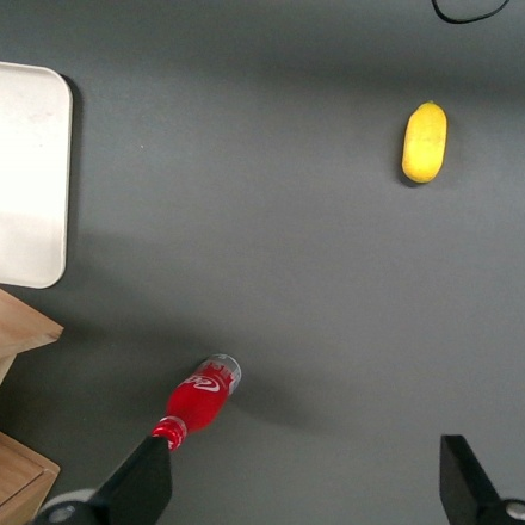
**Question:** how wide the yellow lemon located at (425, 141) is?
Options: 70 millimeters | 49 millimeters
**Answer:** 49 millimeters

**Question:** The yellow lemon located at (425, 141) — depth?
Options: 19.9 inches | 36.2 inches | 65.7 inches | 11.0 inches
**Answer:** 19.9 inches

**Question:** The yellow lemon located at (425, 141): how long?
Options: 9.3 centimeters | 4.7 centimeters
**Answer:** 9.3 centimeters

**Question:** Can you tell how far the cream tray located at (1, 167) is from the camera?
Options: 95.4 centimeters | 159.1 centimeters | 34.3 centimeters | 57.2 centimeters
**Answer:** 57.2 centimeters

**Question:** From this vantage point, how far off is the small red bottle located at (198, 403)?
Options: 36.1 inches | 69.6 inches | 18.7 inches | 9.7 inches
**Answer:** 18.7 inches

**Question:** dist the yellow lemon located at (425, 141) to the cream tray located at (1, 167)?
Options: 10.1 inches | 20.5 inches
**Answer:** 20.5 inches

